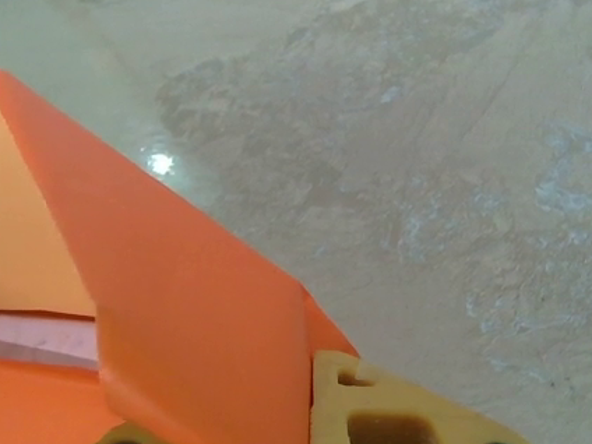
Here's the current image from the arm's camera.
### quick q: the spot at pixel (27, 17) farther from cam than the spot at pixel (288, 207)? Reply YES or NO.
YES.

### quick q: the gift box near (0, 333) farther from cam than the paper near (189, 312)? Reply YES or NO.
YES.

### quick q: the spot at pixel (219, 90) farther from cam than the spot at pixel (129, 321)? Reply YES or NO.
YES.

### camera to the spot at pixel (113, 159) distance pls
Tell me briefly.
The camera sees the spot at pixel (113, 159) at a depth of 0.091 metres.

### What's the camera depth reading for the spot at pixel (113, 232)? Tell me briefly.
The estimated depth of the spot at pixel (113, 232) from the camera is 0.074 metres.

